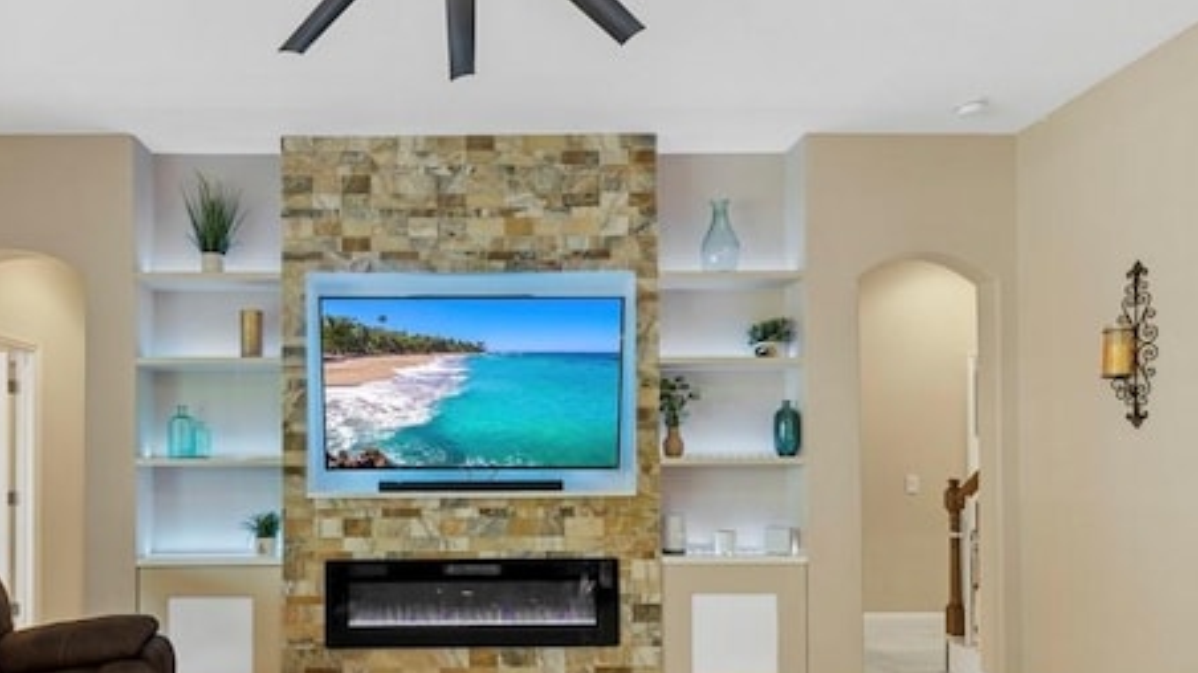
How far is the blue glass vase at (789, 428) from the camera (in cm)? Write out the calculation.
Edge pixels: (787, 399), (787, 457)
True size: about 31.2 cm
Size in the image = 457 - 399 = 58 px
Focal length: about 950 px
Depth = focal length * true size / size in the image = 950 * 31.2 / 58 = 511.0 cm
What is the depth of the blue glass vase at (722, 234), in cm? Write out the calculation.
Edge pixels: (724, 198), (718, 271)
True size: about 39.4 cm
Size in the image = sqrt((724 - 718)^2 + (271 - 198)^2) = 73 px
Depth = focal length * true size / size in the image = 950 * 39.4 / 73 = 512.7 cm
